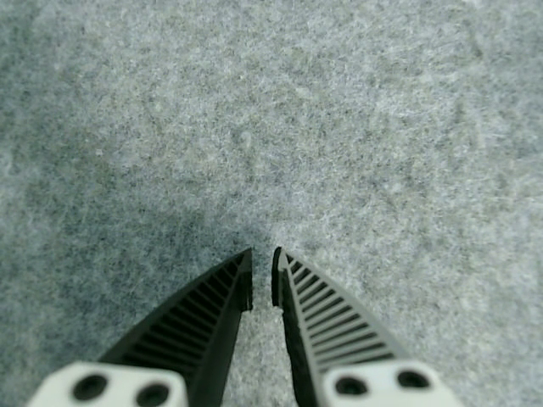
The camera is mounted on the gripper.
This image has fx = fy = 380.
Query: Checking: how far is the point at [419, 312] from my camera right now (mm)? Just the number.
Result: 130
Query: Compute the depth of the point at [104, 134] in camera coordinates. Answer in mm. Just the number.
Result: 135
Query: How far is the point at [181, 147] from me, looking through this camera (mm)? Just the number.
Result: 134
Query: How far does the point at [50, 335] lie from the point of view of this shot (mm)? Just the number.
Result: 132
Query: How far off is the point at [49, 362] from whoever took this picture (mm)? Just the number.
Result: 129
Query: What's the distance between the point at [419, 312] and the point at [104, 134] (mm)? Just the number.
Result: 125
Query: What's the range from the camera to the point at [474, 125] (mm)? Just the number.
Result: 134
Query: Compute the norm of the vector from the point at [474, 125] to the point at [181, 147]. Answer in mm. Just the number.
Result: 103
